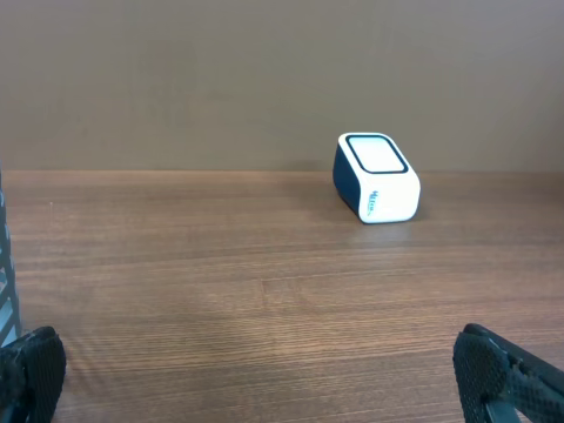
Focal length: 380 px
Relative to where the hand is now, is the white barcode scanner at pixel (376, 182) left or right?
Right, judging by the image.

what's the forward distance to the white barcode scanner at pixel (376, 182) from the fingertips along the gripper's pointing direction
388 millimetres from the fingertips.

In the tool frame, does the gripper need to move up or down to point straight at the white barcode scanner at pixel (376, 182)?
Move the gripper down.

